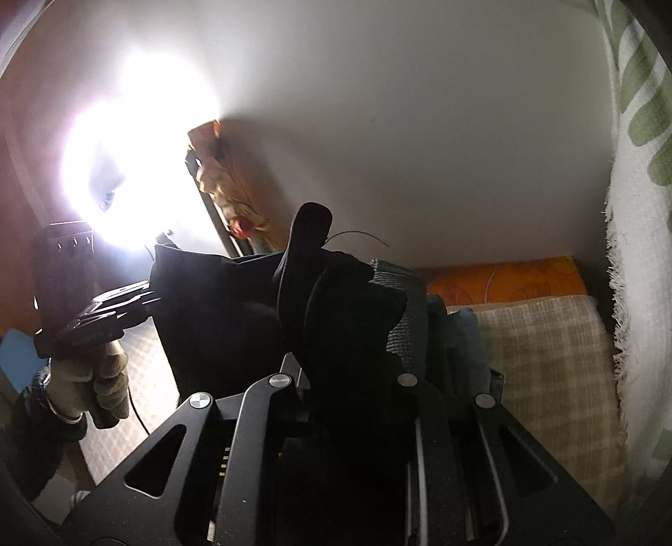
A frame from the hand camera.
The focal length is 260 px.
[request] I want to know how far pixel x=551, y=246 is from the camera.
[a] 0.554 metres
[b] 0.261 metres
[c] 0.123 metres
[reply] [b]
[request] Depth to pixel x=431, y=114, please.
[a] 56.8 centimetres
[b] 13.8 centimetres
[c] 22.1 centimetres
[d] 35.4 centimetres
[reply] [c]
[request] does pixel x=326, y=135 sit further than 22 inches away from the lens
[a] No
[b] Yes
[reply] [a]
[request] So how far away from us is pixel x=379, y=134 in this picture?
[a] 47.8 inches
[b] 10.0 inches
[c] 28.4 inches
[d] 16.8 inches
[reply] [b]
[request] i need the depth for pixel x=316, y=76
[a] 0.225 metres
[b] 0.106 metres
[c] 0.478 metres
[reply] [a]
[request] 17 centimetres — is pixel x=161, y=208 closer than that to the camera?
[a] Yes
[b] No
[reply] [b]
